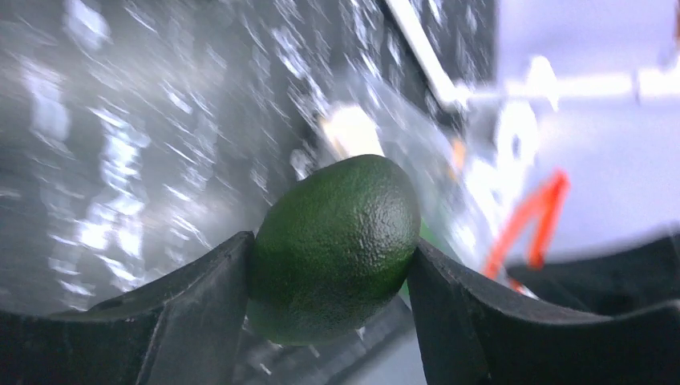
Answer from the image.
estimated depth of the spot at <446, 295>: 8.8 centimetres
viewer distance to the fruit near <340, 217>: 11.5 centimetres
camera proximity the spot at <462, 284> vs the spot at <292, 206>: the spot at <462, 284>
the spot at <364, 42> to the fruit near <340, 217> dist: 39.9 centimetres
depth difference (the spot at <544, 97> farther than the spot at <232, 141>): 13.5 centimetres
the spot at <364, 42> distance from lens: 45.3 centimetres
